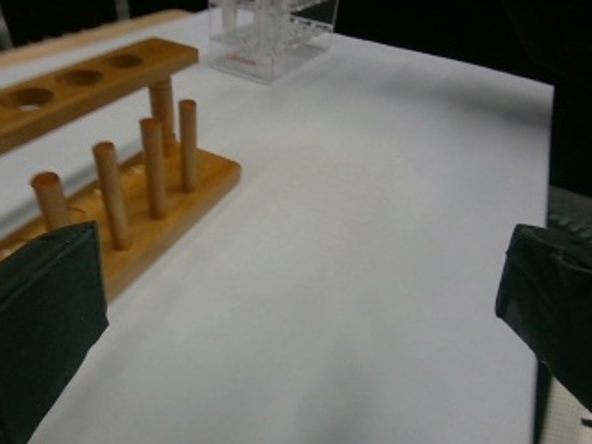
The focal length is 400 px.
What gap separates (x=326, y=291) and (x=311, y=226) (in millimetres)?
52

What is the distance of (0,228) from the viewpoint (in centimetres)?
21.9

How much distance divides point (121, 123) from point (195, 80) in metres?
0.116

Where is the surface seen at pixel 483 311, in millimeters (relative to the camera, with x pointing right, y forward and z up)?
(99, 222, -48)

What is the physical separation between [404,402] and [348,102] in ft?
1.010

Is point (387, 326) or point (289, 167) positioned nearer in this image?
point (387, 326)

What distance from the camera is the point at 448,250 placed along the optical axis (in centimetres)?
25.6

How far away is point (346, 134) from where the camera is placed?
0.358 meters

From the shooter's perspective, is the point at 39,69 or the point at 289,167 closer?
the point at 289,167

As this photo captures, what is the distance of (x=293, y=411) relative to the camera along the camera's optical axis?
0.166 metres

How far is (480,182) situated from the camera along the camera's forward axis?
32.2 centimetres

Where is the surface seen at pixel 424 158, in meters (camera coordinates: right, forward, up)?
(0.105, 0.341, 0.053)

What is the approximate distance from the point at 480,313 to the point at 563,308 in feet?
0.518

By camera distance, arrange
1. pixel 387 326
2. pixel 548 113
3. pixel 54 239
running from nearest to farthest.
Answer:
pixel 54 239, pixel 387 326, pixel 548 113

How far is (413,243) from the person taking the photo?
10.12 inches

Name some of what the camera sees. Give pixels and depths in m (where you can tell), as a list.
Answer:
- clear rack (269,37)
- wooden rack (45,117): 0.157 m

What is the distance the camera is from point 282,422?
0.162 m

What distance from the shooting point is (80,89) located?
6.92 inches
